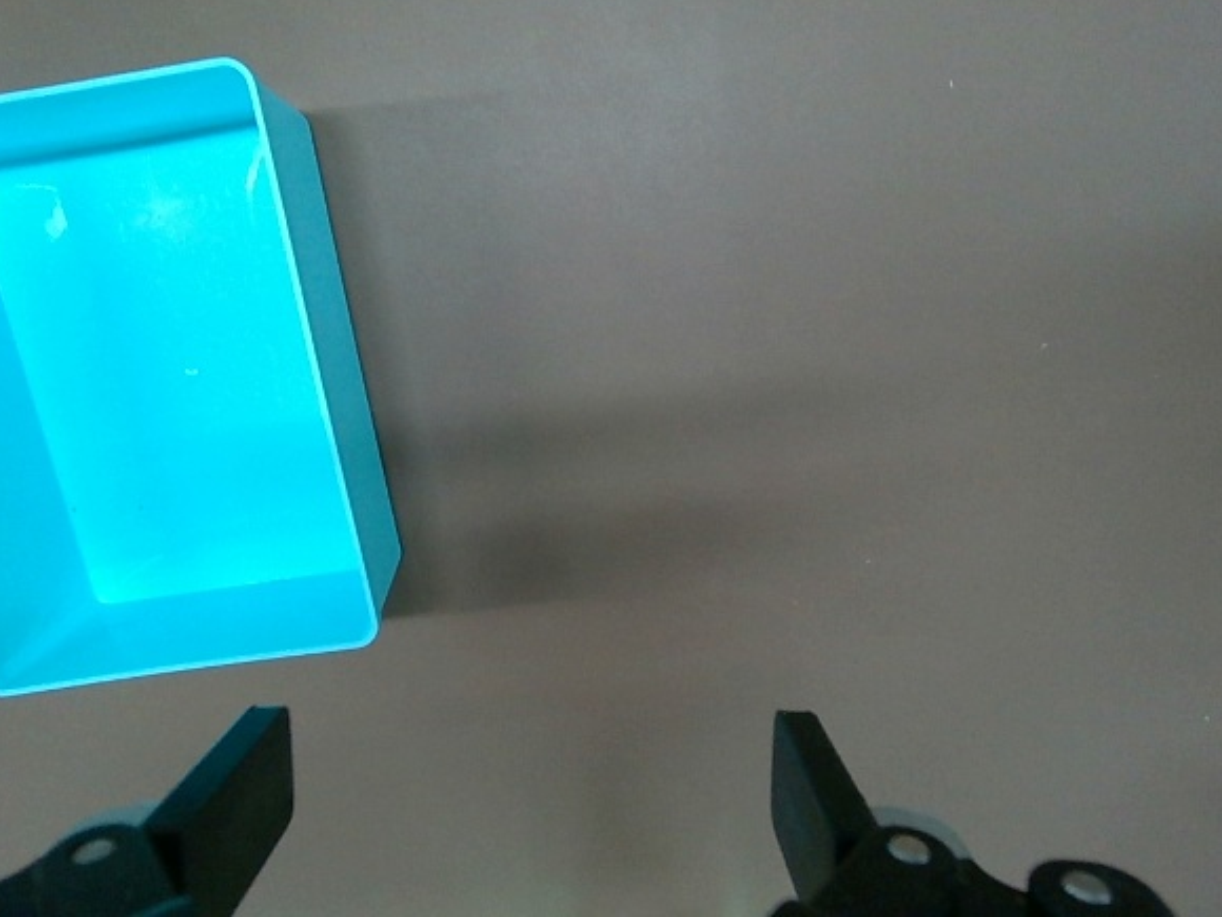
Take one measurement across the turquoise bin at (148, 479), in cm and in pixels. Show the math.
Actual size ≈ 31.8 cm
Opposite edges: (82, 83), (178, 669)
Size in the image = √((178 − 82)² + (669 − 83)²) = 594 px
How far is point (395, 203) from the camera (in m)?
0.508
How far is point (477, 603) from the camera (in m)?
0.569
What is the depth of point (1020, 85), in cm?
48.9
